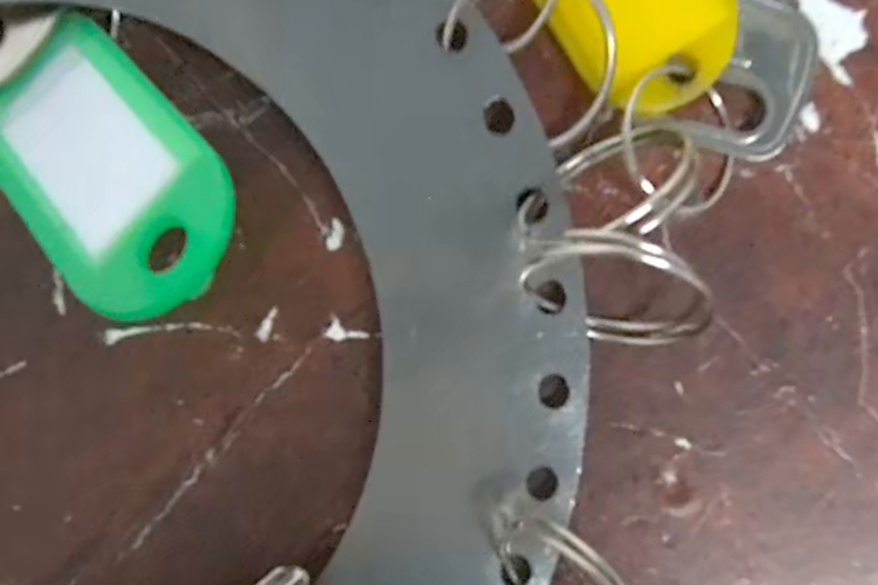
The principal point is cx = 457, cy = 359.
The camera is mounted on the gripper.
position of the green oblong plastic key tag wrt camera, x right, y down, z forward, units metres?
-0.040, -0.020, 0.109
